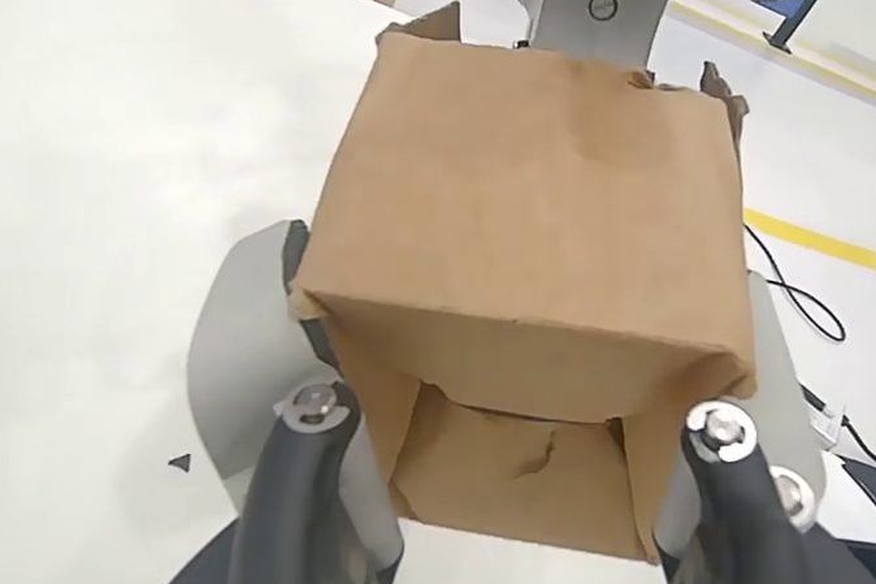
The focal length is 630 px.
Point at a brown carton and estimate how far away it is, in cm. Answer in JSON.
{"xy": [525, 273], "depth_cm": 10.7}
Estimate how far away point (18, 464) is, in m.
0.210
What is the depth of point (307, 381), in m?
0.097
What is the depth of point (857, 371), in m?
1.602
